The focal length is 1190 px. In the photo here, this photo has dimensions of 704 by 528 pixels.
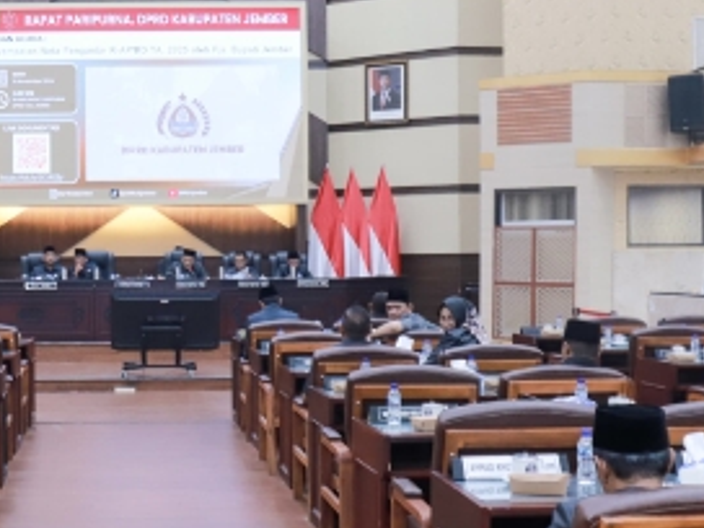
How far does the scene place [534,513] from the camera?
3036mm

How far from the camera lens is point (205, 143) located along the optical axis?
15.8m

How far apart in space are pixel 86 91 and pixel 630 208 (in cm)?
695

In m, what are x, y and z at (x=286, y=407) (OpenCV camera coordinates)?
(-0.37, 0.78, 6.53)

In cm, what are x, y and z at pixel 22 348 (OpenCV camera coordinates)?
(-232, 60, 815)

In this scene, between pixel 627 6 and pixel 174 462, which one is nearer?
pixel 174 462

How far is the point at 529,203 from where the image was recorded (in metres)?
15.2

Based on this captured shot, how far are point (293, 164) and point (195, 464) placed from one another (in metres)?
9.24

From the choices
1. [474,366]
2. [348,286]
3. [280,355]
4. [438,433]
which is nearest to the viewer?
[438,433]

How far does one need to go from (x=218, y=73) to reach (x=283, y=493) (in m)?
10.3

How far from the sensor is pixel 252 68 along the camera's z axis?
1595 cm

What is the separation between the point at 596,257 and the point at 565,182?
0.95m

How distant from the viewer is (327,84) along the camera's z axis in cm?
1741

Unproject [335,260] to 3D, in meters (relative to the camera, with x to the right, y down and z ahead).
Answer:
(-0.24, -0.05, 14.93)

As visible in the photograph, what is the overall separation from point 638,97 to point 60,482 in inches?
399

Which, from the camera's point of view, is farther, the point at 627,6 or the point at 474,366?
the point at 627,6

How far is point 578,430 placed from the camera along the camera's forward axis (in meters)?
3.63

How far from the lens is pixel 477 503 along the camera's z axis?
3.03 meters

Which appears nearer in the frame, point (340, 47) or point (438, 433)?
point (438, 433)

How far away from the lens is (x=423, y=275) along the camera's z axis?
16.9 m

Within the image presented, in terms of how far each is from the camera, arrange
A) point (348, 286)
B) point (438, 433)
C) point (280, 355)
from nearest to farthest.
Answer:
point (438, 433) < point (280, 355) < point (348, 286)

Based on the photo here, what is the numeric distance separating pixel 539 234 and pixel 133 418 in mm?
7318

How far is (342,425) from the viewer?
5.32 metres
